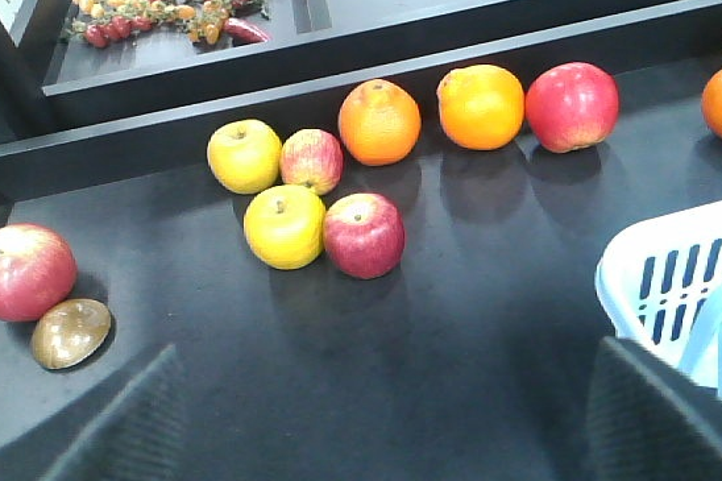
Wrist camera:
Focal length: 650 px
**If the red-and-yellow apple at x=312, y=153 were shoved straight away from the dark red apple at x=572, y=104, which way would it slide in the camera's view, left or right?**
left

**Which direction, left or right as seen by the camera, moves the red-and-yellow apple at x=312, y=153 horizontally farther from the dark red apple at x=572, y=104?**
left

